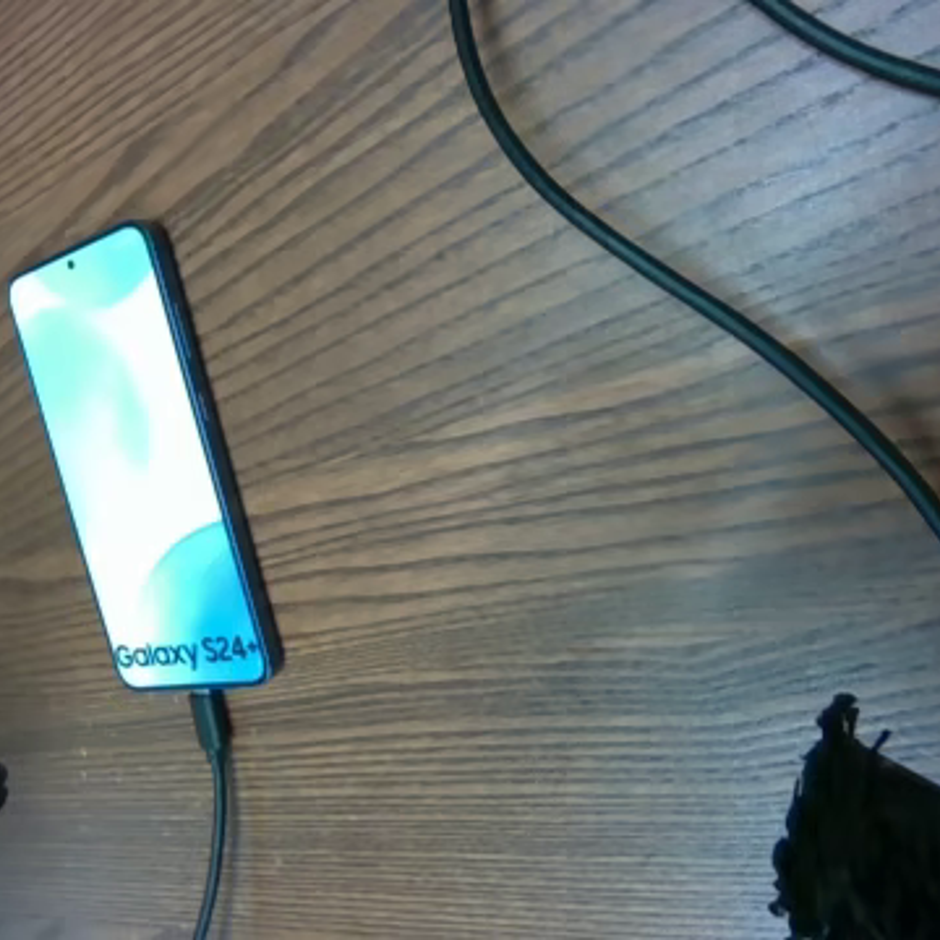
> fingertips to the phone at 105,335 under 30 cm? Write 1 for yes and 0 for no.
1
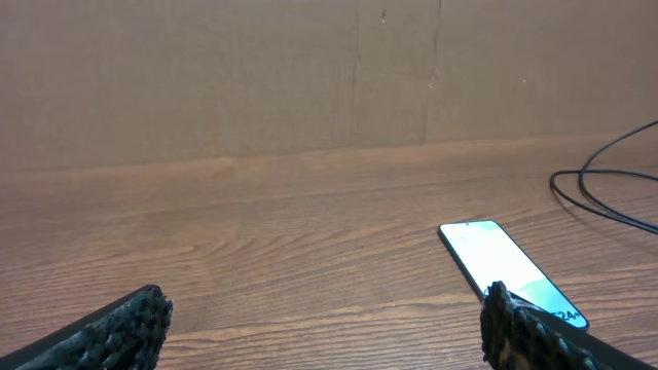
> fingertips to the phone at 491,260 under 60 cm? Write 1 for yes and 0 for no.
1
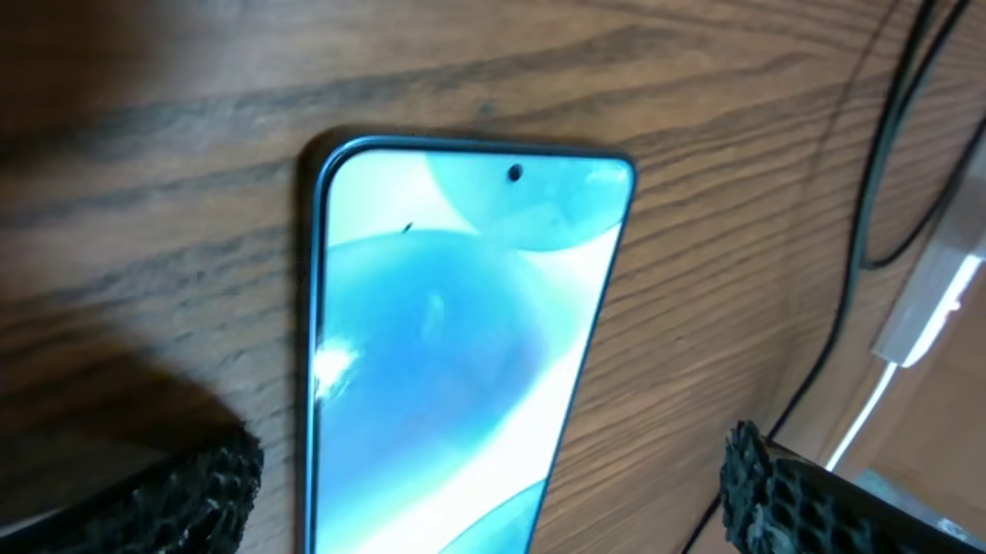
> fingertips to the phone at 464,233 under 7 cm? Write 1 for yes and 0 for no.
1
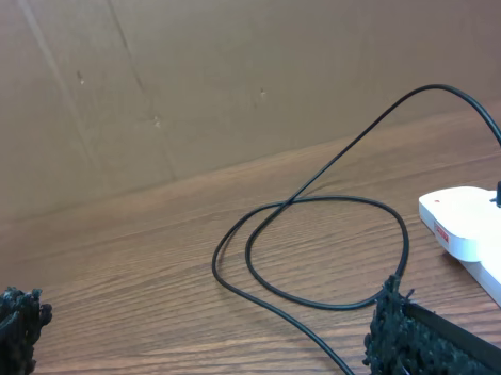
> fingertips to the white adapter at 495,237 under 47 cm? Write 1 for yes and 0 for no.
1
